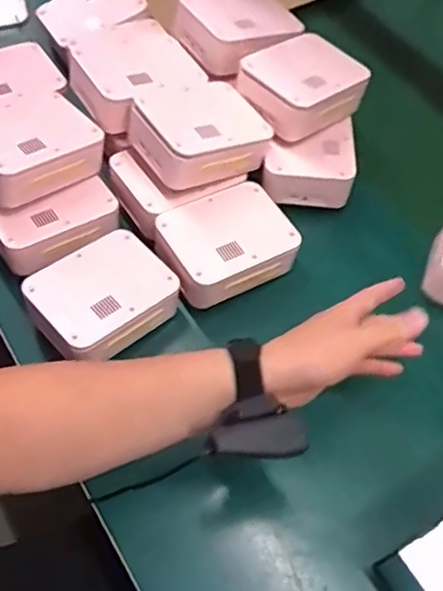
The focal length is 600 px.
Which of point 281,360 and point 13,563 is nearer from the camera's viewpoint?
point 281,360

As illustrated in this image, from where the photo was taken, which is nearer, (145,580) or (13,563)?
(145,580)

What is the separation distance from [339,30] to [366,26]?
0.168 feet

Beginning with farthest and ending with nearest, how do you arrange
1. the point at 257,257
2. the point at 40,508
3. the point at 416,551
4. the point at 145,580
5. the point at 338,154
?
the point at 40,508
the point at 338,154
the point at 257,257
the point at 145,580
the point at 416,551

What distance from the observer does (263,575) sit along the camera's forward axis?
1.621ft

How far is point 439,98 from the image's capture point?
947mm

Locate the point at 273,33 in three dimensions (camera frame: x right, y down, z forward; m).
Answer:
(0.058, -0.293, 0.693)

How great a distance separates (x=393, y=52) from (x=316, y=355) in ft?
2.254

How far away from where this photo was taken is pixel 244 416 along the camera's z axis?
43.1 centimetres

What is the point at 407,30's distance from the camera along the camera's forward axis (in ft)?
3.157

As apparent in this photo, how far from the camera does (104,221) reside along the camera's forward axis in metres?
0.635

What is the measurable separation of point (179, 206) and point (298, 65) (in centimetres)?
20.0

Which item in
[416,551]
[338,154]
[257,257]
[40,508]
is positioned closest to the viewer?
[416,551]

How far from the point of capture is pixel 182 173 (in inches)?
23.43

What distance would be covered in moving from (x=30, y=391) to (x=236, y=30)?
0.464 meters

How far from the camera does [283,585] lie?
488 mm

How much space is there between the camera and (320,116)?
650 mm

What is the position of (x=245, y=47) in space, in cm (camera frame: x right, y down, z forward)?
(2.7, -27.4, 68.4)

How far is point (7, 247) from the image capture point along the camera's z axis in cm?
59.4

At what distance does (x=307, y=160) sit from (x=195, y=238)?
0.509 feet

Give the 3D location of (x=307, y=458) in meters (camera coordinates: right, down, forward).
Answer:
(0.083, 0.158, 0.579)

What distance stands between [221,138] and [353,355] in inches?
10.73

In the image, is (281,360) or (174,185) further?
(174,185)
